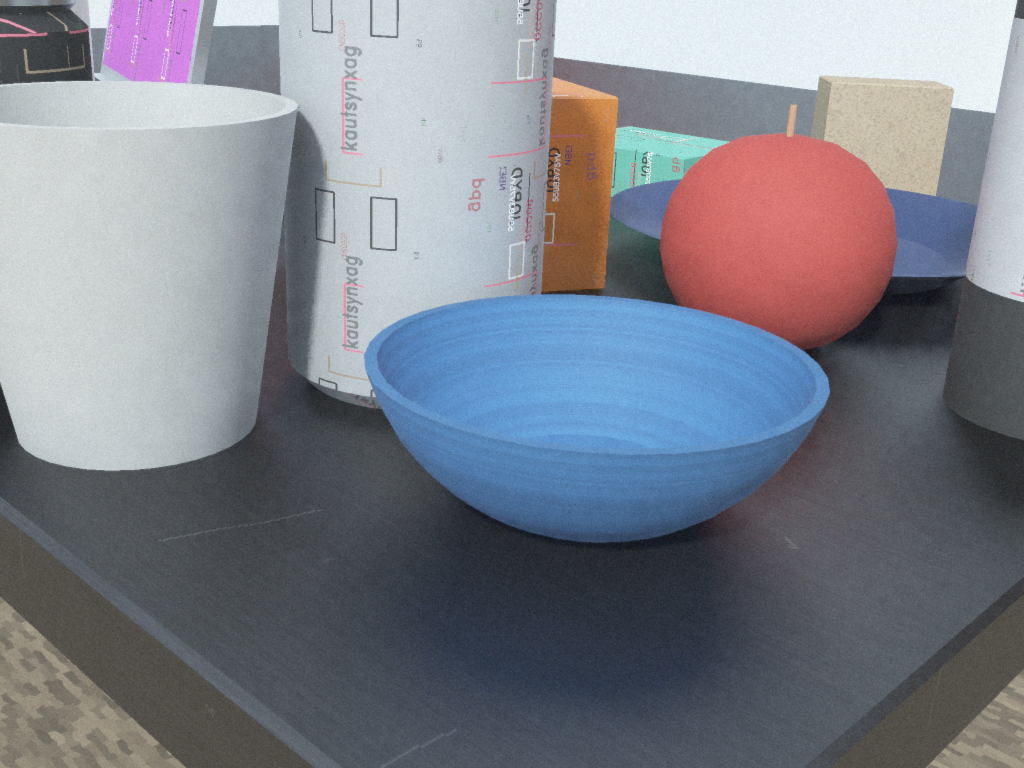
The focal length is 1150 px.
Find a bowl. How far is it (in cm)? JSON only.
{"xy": [594, 400], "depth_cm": 31.8}
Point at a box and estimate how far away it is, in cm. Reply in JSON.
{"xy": [887, 126], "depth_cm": 61.3}
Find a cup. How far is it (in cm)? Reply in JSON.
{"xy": [137, 265], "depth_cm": 26.4}
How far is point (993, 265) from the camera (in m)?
0.331
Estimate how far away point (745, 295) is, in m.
0.364
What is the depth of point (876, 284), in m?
0.370
